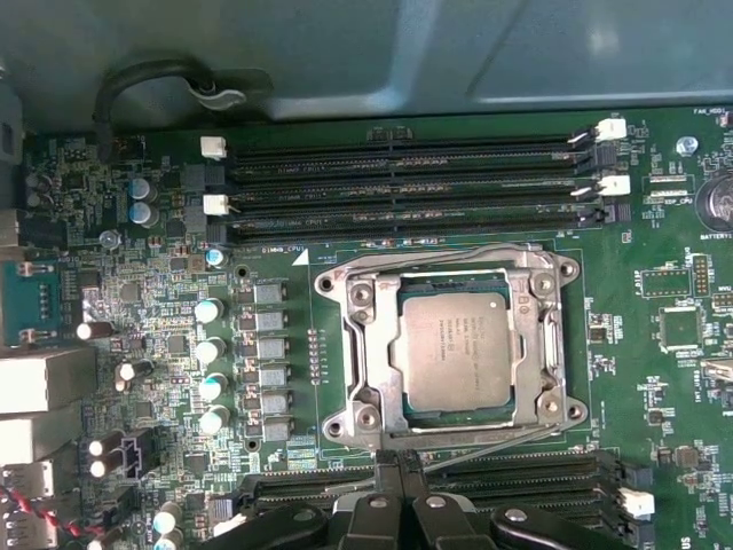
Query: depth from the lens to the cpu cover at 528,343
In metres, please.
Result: Around 0.170 metres.
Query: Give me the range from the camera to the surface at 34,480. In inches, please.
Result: It's 6.2 inches away.
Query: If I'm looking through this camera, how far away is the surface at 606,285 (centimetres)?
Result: About 17.8 centimetres.
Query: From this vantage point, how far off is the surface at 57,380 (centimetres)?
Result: It's about 14.9 centimetres away.
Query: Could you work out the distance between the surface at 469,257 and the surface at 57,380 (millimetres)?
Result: About 151 millimetres apart.
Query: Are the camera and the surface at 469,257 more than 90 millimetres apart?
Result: yes
